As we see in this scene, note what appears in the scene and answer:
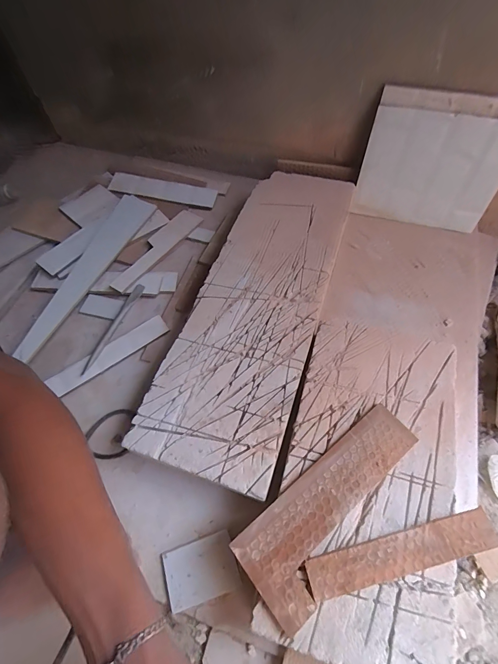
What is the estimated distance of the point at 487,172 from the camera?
0.587 meters

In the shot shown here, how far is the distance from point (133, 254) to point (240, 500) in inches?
19.78

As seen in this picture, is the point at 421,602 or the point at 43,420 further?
the point at 421,602

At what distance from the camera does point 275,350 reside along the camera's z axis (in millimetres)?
479

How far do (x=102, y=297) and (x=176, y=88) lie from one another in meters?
0.485

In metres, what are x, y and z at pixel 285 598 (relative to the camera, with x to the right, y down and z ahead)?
(0.038, 0.271, 0.332)

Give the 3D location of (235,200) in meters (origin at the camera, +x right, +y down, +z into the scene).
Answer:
(-0.029, -0.290, 0.721)

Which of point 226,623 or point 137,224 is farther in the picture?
point 137,224

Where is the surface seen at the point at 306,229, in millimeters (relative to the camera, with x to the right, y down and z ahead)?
(105, -187, 596)

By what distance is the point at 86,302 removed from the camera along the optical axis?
61.2 centimetres

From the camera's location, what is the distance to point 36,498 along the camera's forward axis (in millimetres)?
261

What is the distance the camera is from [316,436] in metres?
0.417

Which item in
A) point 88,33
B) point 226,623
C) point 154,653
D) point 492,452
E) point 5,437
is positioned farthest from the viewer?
point 492,452

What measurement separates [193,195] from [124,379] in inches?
17.26

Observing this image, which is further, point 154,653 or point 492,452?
point 492,452

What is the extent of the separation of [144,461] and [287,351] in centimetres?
26.5

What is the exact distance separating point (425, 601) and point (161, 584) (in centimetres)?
30.2

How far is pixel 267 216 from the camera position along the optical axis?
0.622 m

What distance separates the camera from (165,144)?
870 millimetres

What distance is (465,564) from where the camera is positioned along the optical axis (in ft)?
1.675

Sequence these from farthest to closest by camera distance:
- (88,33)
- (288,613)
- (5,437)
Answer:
1. (88,33)
2. (288,613)
3. (5,437)

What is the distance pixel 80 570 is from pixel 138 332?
0.375 metres

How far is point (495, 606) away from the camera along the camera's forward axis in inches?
19.21
